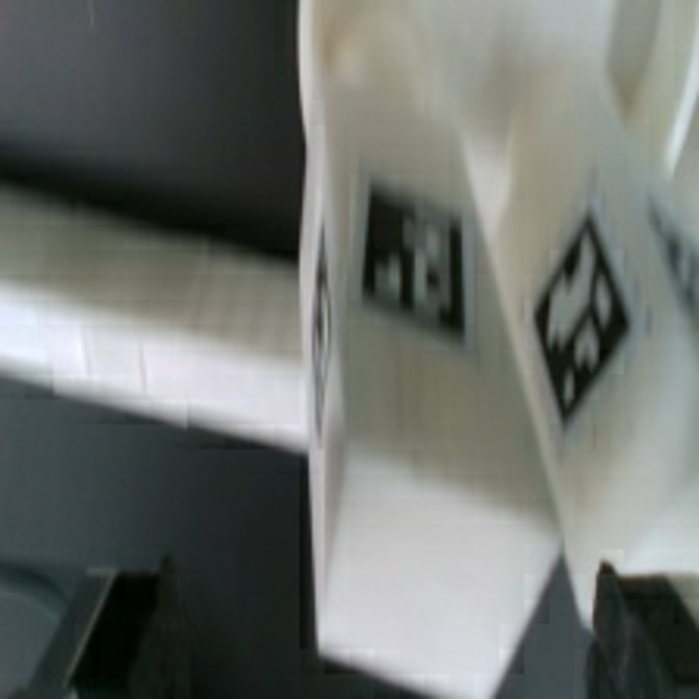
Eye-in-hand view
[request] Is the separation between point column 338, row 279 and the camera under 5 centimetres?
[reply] No
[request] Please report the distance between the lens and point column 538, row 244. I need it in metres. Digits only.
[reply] 0.131
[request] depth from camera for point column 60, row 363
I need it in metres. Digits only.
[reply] 0.182
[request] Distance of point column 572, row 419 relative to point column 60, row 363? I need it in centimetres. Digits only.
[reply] 17.2
